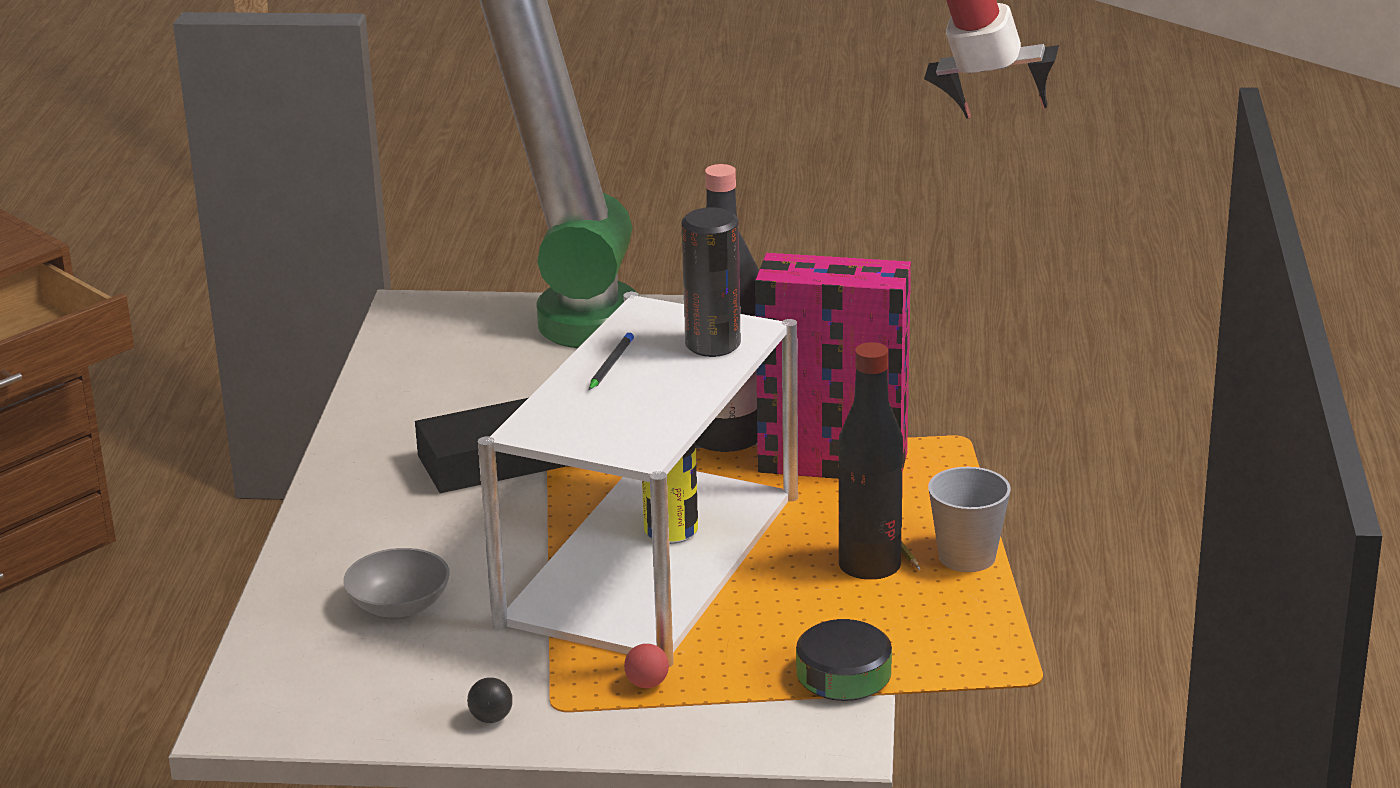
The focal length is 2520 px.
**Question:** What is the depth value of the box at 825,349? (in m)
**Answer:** It's 2.49 m away.

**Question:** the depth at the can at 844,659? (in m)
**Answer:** The depth is 2.22 m.

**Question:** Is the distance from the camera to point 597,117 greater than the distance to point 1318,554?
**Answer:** Yes

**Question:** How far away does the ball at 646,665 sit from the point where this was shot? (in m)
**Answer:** 2.23 m.

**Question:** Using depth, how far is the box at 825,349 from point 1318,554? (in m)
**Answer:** 0.56 m

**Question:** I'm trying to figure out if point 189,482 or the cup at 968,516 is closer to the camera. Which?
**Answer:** Looks like the cup at 968,516.

